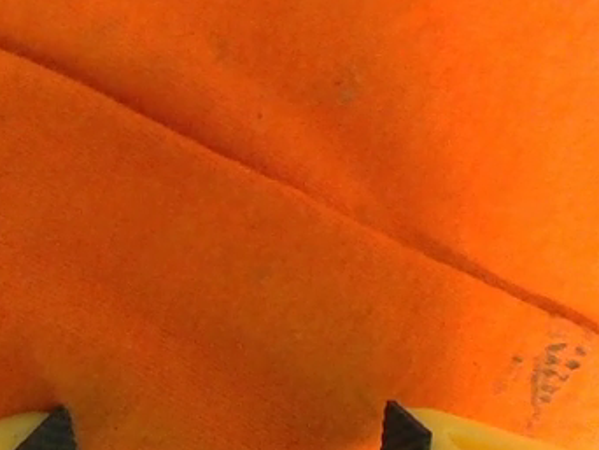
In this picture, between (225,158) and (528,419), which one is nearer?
(225,158)

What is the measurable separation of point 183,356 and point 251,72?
1.50 inches

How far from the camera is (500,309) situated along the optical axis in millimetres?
102

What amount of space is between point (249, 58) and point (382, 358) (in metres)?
0.04

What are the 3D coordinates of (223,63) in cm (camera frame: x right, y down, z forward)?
(-1.0, -2.0, 8.6)

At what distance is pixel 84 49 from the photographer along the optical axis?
0.08 meters

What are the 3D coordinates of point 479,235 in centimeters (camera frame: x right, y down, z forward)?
(2.5, 0.1, 10.0)

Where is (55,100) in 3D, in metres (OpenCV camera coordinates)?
(-0.030, -0.015, 0.081)

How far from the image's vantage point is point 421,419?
8.8 centimetres

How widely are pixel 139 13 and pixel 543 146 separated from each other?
0.195 feet

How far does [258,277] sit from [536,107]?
0.150ft

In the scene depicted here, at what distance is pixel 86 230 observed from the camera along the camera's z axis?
0.277 ft

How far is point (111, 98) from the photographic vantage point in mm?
83

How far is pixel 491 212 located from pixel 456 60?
22mm

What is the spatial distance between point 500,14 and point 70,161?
0.06 metres

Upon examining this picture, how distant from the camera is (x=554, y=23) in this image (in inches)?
3.91

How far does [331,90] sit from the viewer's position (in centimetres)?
9.0

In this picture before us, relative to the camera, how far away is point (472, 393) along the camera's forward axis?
0.10 m

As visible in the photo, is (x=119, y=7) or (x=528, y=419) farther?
(x=528, y=419)

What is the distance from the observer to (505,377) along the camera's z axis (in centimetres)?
10.4
